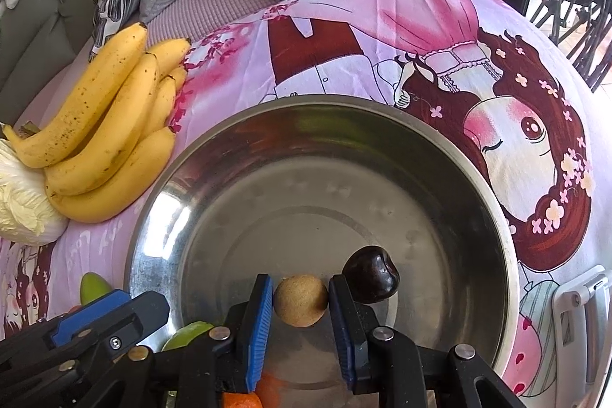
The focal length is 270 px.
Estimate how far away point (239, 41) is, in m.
0.255
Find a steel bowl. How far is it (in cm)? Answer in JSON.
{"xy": [337, 105], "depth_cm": 14.9}
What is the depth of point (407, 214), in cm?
15.2
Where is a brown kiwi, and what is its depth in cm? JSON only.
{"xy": [300, 300], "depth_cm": 11.6}
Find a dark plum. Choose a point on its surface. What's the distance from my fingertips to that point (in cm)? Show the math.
Where the fingertips would meet: pixel (299, 285), depth ≈ 12.9 cm
Dark plum: pixel (371, 274), depth ≈ 12.7 cm
Forward = object depth - fingertip depth = 12.7 - 12.9 = -0.2 cm
Right of the fingertips ≈ 3.5 cm
Down from the fingertips ≈ -0.5 cm
Total distance = √(forward² + right² + down²) = √((-0.2)² + 3.5² + (-0.5)²) = 3.5 cm
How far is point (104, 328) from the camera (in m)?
0.083
